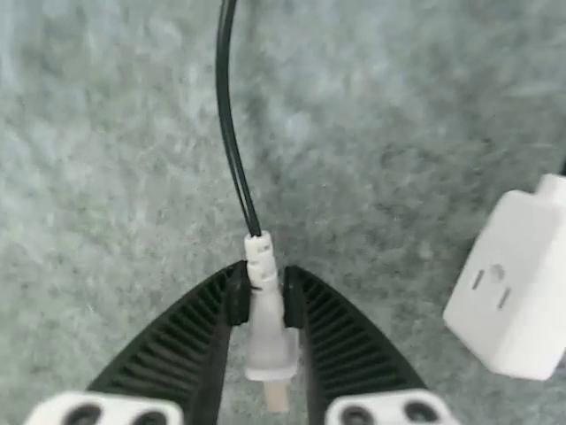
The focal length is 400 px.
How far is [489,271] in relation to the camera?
0.12m

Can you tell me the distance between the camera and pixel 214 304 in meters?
0.11

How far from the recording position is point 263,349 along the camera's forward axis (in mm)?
122

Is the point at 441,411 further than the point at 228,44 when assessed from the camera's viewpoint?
No

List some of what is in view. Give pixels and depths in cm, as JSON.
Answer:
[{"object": "white outlet block", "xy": [512, 302], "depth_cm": 11.0}, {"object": "white two-prong plug", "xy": [268, 341], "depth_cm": 12.1}]

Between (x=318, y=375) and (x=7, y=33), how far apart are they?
0.12 meters

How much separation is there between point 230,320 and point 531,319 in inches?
3.17

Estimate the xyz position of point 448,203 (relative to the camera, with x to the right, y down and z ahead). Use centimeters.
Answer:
(5.0, -0.3, 12.8)

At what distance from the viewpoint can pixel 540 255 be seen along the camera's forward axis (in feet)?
0.35

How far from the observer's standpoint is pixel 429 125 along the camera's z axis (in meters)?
0.12

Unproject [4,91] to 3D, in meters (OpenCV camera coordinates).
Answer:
(-0.080, -0.034, 0.111)

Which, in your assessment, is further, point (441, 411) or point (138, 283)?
point (138, 283)

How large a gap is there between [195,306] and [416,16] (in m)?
0.10

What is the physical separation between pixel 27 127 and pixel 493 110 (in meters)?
0.14

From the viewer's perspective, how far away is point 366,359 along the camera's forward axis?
0.292ft

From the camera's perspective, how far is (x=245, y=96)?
115 millimetres

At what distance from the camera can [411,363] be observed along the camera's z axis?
0.14 meters
